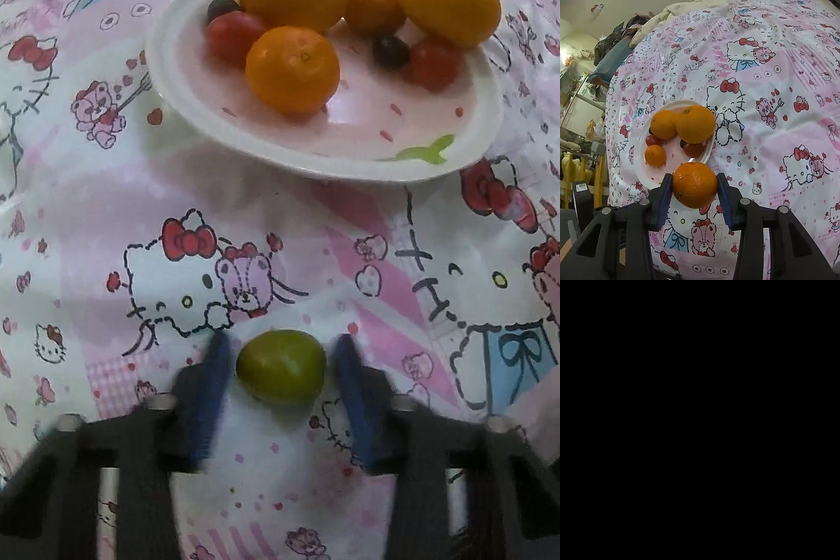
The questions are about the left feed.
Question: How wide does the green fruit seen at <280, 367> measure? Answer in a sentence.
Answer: The width across the green fruit seen at <280, 367> works out to 3.2 cm.

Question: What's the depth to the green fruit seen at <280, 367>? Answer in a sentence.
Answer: From the lens, the green fruit seen at <280, 367> is about 10.5 cm away.

